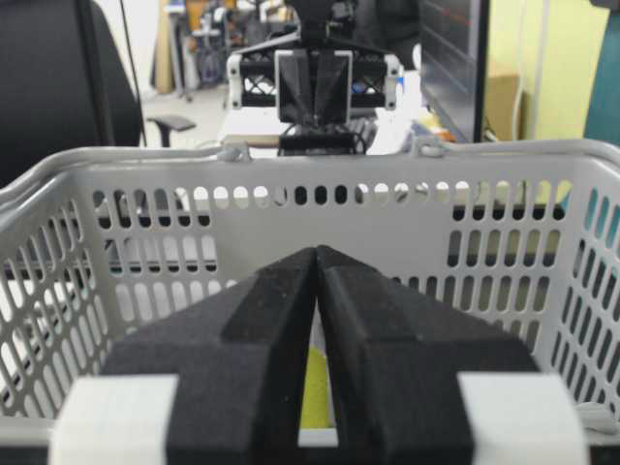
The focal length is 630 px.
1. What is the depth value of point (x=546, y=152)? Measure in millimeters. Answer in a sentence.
The range from the camera to point (x=546, y=152) is 473 millimeters.
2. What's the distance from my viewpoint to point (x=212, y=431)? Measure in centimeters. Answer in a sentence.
From where the picture was taken, point (x=212, y=431) is about 7.7 centimeters away.
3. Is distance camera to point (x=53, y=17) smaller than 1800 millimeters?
Yes
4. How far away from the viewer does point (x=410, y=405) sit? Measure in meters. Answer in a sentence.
In this image, the depth of point (x=410, y=405) is roughly 0.078 meters.
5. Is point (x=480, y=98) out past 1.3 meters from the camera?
No
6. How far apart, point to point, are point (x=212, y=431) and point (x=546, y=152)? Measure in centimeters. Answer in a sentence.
Measured in 3D, the distance from point (x=212, y=431) to point (x=546, y=152) is 44.9 centimeters.
